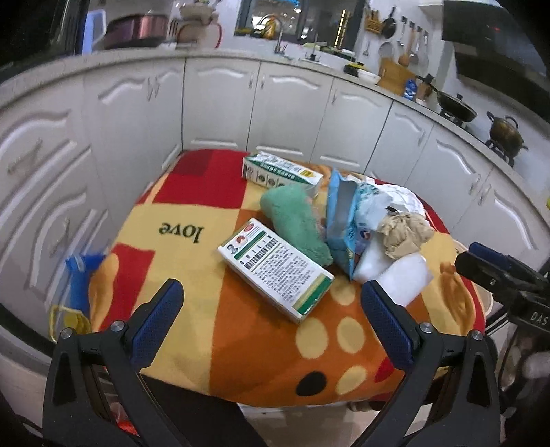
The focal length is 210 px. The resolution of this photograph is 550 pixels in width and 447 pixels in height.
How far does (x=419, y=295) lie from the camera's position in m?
0.222

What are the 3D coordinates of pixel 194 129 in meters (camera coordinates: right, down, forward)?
(-0.518, -0.634, 1.243)

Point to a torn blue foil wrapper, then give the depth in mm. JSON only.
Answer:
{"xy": [344, 220], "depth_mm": 192}

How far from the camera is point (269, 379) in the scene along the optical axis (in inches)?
5.47

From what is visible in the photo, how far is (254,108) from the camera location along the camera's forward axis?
3.875 feet

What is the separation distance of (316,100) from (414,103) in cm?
63.1

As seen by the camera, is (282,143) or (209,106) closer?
(209,106)

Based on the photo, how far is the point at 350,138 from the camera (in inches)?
52.88

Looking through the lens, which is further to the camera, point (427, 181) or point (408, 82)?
point (408, 82)

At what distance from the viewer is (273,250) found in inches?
7.68

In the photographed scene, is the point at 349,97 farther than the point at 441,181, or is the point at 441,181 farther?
the point at 349,97

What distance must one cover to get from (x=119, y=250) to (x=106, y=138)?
508mm

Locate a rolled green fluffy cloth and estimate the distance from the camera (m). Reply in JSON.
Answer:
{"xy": [296, 220], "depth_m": 0.219}

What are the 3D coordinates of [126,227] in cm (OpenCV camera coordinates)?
(-18.3, 0.3, 22.1)

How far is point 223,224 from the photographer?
0.255m

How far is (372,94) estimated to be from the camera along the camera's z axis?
3.620ft

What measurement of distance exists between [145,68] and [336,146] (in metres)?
1.280

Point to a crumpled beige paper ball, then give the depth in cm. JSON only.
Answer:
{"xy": [404, 234], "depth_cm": 17.6}

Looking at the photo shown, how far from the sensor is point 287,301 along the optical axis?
6.52 inches

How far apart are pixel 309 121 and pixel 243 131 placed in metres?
0.444

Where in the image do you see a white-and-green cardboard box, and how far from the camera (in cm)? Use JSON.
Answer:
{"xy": [277, 270], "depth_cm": 18.3}
